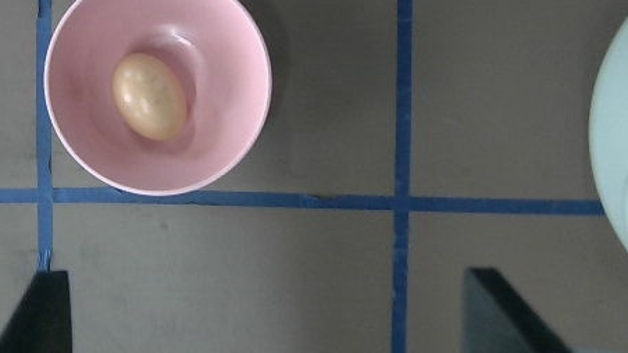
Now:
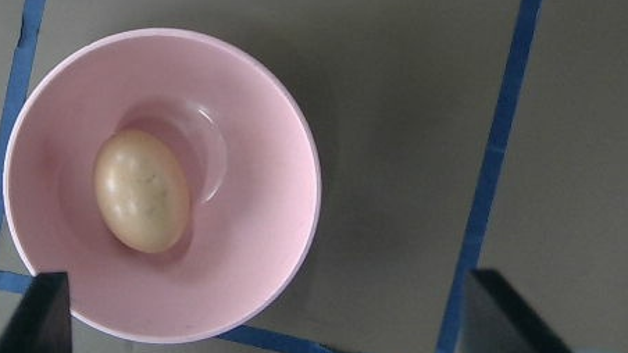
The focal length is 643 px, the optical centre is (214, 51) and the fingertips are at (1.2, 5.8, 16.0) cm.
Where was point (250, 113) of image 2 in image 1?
[216, 24]
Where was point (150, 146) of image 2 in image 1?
[148, 61]
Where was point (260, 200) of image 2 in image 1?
[236, 89]
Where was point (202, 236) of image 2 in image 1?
[201, 127]
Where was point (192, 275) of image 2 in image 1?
[196, 153]
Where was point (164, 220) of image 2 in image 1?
[169, 109]
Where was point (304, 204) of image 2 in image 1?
[262, 75]
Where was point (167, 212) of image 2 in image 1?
[170, 103]
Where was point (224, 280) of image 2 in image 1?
[220, 148]
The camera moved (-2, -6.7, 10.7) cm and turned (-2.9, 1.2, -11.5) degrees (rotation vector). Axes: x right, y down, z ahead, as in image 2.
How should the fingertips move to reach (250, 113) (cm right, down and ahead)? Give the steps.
In image 1: (216, 24)
Lens distortion: small
Without the rotation = (216, 24) rotated by (2.9, -1.2, 11.5) degrees = (211, -9)
Parallax in y = -9 - 113 = -122 px
Pixels from centre = -9 - 51 = -60 px
Depth = (focal length × move down - pixels from centre × move ahead) / parallax = (643 × (-6.7) - (-60) × 10.7) / (-122) = (-4308.1 - (-642)) / (-122) = -3666.1 / (-122) = 30.1 cm
Right of the camera = (x - centre x) × depth / focal length = (250 - 214) × 30.1 / 643 = 1.7 cm
Down from the camera = (y - centre y) × depth / focal length = (113 - 51) × 30.1 / 643 = 2.9 cm
From the fingertips = (right, down, depth) - fingertips = (1.7, 2.9, 30.1) - (1.2, 5.8, 16.0) = (0.5, -2.9, 14.1) cm
Is that point where the fingertips would close? no
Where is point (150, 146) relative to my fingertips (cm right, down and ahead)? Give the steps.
In image 1: (148, 61)
Lens distortion: small
Without the rotation = (148, 61) rotated by (2.9, -1.2, 11.5) degrees = (137, 14)
Parallax in y = 14 - 146 = -132 px
Pixels from centre = 14 - 51 = -37 px
Depth = (focal length × move down - pixels from centre × move ahead) / parallax = (643 × (-6.7) - (-37) × 10.7) / (-132) = (-4308.1 - (-395.9)) / (-132) = -3912.2 / (-132) = 29.6 cm
Right of the camera = (x - centre x) × depth / focal length = (150 - 214) × 29.6 / 643 = -2.9 cm
Down from the camera = (y - centre y) × depth / focal length = (146 - 51) × 29.6 / 643 = 4.4 cm
From the fingertips = (right, down, depth) - fingertips = (-2.9, 4.4, 29.6) - (1.2, 5.8, 16.0) = (-4.1, -1.4, 13.6) cm
Is that point where the fingertips would close? no
